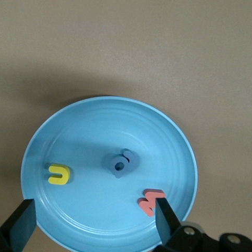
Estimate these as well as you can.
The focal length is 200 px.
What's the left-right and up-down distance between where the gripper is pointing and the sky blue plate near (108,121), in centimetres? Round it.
1 cm right and 6 cm up

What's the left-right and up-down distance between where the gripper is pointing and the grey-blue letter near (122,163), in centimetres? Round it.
3 cm right and 1 cm up

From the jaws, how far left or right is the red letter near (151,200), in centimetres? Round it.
6 cm right

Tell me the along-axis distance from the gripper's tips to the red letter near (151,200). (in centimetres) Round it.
8 cm

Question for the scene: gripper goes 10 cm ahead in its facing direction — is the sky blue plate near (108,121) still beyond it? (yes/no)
No

